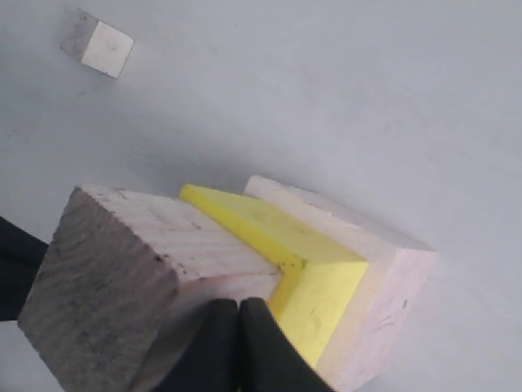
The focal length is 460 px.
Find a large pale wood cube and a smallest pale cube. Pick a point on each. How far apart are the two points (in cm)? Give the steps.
Large pale wood cube: at (134, 263), depth ≈ 11.9 cm
Smallest pale cube: at (99, 46), depth ≈ 40.2 cm
Gap in the image plane ≈ 17.9 cm
Depth gap = 40.2 - 11.9 = 28.3 cm
Straight-line distance = √(gap in the image plane² + depth gap²) = √(17.9² + 28.3²) = 33.5 cm
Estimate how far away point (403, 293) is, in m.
0.229
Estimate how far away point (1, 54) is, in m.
0.562
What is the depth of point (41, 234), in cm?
47.4
